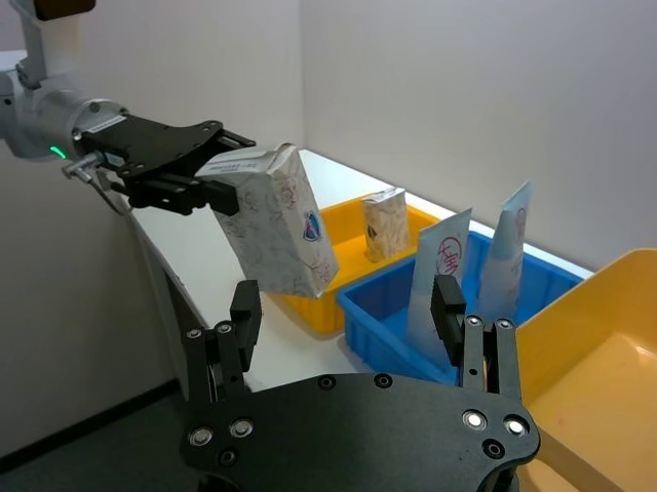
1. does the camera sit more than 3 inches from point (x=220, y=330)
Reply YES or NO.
YES
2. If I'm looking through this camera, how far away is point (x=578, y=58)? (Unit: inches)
18.9 inches
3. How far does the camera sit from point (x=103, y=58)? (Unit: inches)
30.2 inches
